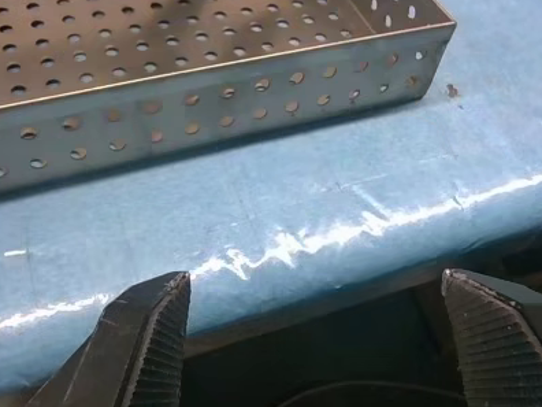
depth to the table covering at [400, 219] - 23 cm.
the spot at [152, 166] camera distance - 23 cm.
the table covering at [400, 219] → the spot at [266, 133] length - 7 cm.
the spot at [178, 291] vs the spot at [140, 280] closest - The spot at [178, 291].
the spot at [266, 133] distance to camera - 25 cm.
